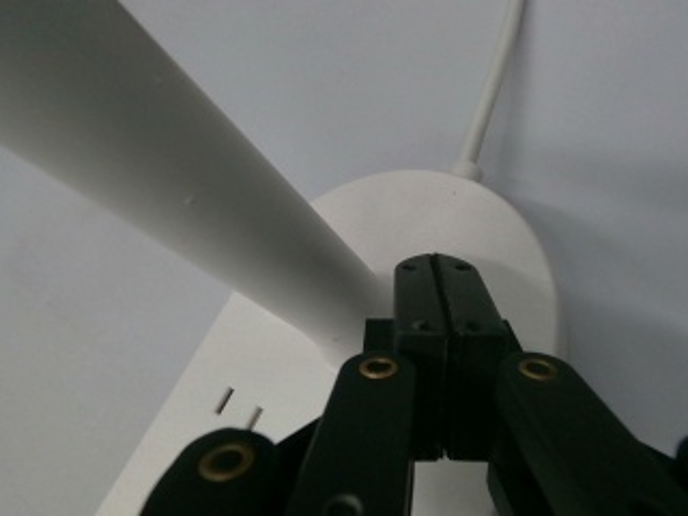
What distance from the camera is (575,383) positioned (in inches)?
2.45

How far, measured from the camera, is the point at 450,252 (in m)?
0.12

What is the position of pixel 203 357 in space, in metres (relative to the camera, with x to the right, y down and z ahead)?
(-0.042, 0.030, 0.146)

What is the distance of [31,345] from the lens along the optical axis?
0.24m

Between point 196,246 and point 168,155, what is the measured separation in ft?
0.06

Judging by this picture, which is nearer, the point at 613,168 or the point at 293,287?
the point at 293,287

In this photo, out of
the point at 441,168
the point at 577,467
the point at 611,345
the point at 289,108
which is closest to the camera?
the point at 577,467

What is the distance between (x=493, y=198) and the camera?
12.7 centimetres

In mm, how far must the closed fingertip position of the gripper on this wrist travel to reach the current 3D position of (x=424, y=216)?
31

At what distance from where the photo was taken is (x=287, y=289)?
92mm

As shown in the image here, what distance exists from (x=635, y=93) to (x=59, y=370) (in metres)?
0.26

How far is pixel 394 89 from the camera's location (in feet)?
0.68

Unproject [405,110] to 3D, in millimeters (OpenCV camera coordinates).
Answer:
(26, -62, 196)

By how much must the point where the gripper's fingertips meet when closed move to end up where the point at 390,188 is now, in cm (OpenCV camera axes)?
(-0.4, -2.8, 3.4)

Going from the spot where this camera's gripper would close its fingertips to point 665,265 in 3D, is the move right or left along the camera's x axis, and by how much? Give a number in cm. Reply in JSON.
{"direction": "right", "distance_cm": 7.2}

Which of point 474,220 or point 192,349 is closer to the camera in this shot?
point 474,220

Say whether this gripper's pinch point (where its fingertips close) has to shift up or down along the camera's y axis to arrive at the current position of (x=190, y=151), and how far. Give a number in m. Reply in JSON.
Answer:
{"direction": "up", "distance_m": 0.021}

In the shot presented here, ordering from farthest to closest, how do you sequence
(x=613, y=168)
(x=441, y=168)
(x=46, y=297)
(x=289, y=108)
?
(x=46, y=297), (x=289, y=108), (x=441, y=168), (x=613, y=168)

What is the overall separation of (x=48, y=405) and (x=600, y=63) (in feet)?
0.88

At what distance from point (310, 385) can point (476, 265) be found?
5.4 cm

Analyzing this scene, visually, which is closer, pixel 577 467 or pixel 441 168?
pixel 577 467

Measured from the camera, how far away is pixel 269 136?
231mm

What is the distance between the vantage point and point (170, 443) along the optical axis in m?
0.14

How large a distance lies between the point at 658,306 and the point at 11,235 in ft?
1.14

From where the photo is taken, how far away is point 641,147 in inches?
5.57

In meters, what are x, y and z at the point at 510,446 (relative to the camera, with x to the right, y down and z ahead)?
(0.023, 0.026, 0.063)

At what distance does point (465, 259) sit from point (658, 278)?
0.184ft
